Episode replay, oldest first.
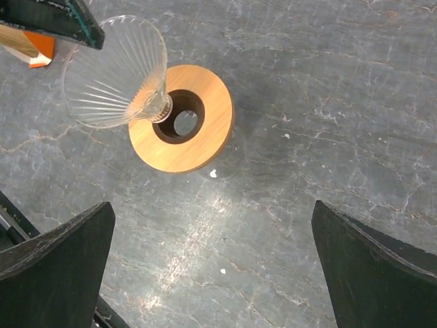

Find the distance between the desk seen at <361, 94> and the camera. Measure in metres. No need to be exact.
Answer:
0.47 metres.
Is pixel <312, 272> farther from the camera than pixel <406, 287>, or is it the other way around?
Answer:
Pixel <312, 272>.
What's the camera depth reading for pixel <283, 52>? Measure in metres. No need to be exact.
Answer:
0.51 metres.
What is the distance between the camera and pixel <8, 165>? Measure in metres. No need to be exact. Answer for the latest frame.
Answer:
0.63 metres.
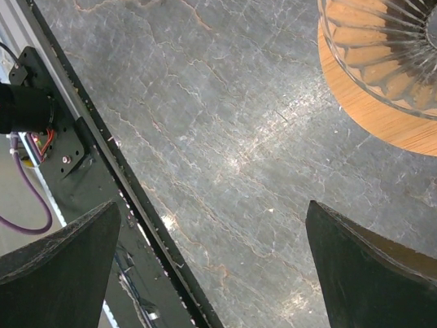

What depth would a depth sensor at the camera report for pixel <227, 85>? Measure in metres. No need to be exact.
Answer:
0.36 metres.
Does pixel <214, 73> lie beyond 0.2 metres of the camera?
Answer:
Yes.
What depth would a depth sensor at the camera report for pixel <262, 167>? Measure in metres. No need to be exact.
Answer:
0.35 metres.
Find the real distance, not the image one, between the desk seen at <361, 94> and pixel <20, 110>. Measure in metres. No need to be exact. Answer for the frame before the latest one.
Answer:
0.59 metres.
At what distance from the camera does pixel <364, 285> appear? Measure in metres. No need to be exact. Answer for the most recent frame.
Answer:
0.09 metres.
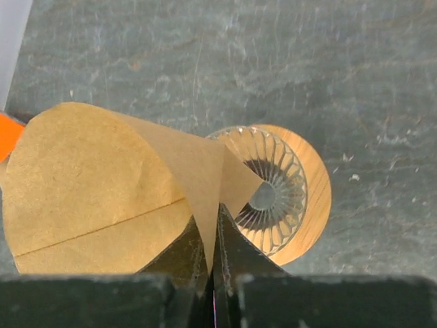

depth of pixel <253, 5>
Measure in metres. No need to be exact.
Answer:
0.47 metres.
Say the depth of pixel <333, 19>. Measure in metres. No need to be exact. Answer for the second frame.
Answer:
0.17 metres.
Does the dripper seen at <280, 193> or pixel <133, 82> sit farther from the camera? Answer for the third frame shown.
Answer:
Pixel <133, 82>.
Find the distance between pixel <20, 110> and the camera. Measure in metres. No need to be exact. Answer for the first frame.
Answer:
0.65 metres.
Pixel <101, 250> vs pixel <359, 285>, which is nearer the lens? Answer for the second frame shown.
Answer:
Pixel <359, 285>.
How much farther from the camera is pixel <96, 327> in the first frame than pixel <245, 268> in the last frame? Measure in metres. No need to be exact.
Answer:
0.43 metres.
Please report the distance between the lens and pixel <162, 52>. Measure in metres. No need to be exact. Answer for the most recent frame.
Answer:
0.52 metres.
